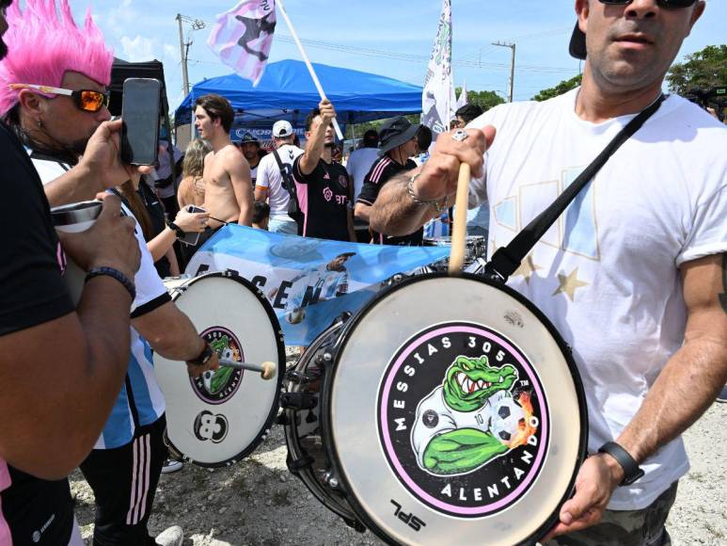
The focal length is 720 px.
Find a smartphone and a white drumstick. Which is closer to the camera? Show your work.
Smartphone: at (140, 120), depth: about 129.8 cm
White drumstick: at (252, 367), depth: about 144.0 cm
Comparison: 129.8 < 144.0
Answer: smartphone
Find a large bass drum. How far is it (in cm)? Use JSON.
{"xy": [224, 391], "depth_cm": 157.7}
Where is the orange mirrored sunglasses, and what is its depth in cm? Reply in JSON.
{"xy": [76, 95], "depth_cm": 123.7}
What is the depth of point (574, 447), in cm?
89.6
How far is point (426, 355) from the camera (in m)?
0.881
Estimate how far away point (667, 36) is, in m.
0.979
